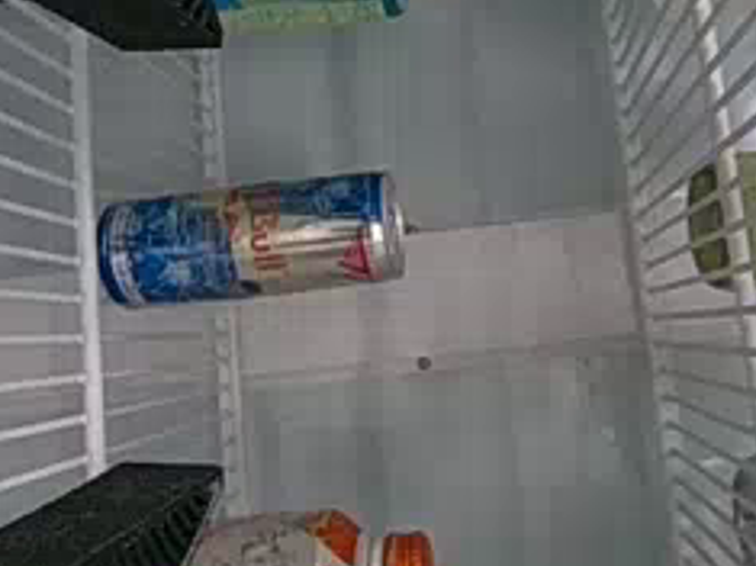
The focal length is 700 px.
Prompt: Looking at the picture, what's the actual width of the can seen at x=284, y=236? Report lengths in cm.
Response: around 4.9 cm

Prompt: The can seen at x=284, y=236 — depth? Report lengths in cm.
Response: around 30.6 cm

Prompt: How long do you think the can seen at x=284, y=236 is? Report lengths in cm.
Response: around 13.3 cm

